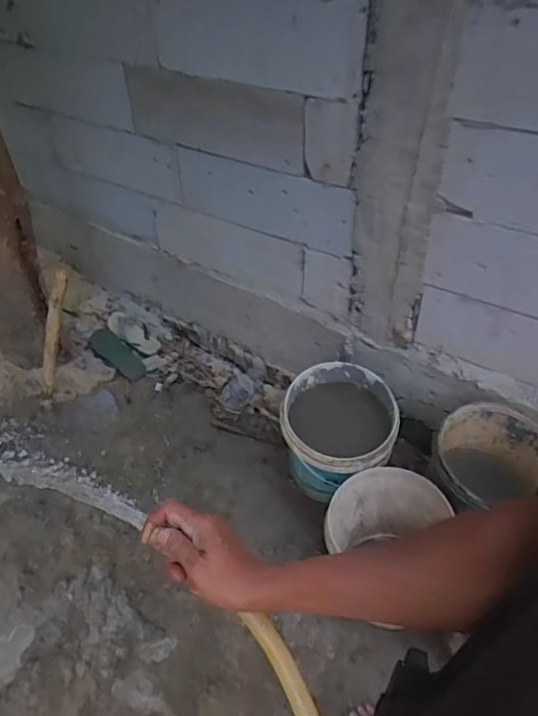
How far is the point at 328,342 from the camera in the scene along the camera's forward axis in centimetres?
159.8

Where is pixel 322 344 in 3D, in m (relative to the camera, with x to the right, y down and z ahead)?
(0.165, -0.043, 1.617)

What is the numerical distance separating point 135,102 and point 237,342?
811 mm

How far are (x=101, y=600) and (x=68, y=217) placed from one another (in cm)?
132.4

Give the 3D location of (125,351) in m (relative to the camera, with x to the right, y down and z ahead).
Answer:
(-0.538, -0.024, 1.953)

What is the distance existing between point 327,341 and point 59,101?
110.1cm

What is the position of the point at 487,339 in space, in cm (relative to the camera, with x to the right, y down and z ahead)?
(55.0, -4.6, 130.9)

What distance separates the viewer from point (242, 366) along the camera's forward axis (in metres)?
1.905

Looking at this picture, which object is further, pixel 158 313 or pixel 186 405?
pixel 158 313

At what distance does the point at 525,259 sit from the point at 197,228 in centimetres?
94.3

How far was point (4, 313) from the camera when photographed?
166.2 cm

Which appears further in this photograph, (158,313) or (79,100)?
(158,313)

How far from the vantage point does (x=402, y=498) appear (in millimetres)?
1360

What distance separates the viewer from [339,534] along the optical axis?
1.436 m

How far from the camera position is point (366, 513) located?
1.400m

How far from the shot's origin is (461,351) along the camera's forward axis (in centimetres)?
136.3

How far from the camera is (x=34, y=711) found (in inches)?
44.94

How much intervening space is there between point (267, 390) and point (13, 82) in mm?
1257

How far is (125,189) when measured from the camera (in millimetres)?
1691

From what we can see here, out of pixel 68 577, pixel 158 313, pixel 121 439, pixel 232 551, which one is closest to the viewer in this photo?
pixel 232 551

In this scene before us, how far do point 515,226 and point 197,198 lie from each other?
34.84 inches

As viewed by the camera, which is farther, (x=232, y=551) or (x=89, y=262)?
(x=89, y=262)

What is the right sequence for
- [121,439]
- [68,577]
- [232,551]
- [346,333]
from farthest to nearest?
[121,439] > [346,333] > [68,577] > [232,551]
